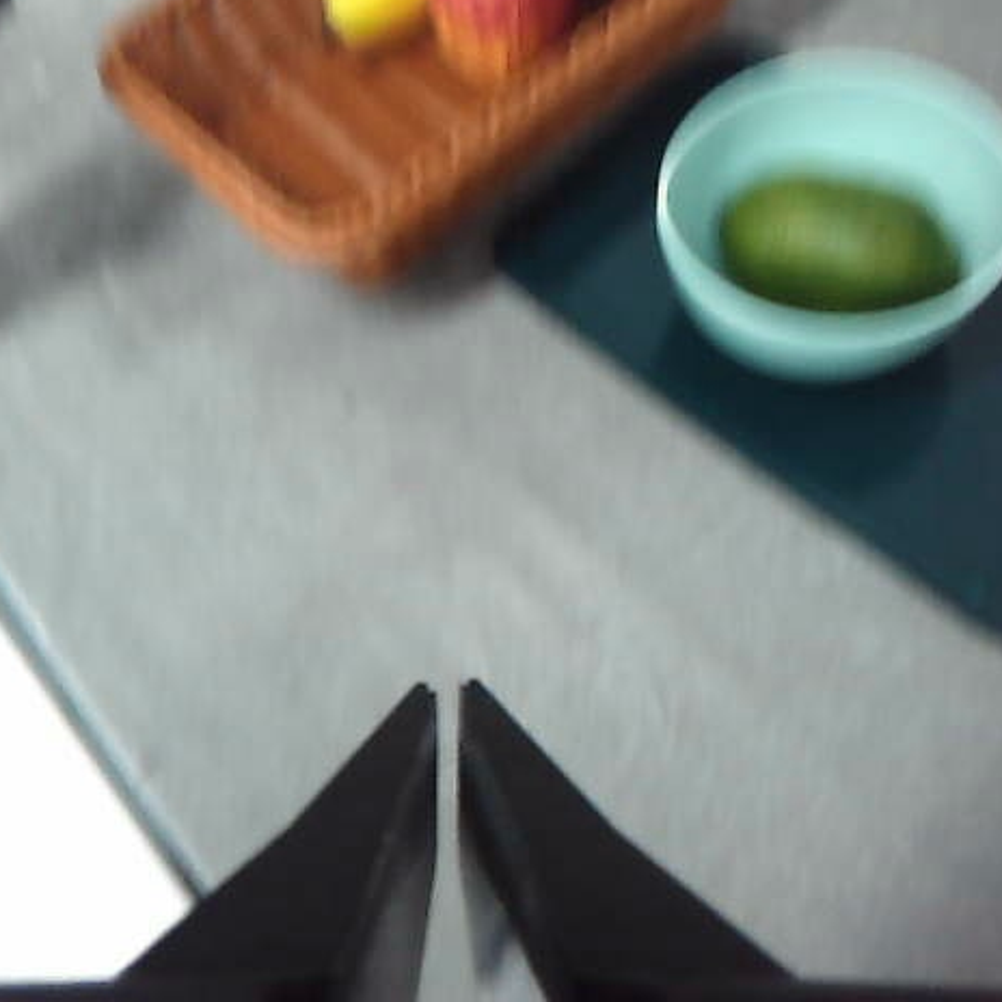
What's the actual width across the avocado, in centimeters?
4.6 cm

the depth at the dark tray, in centimeters?
34.1 cm

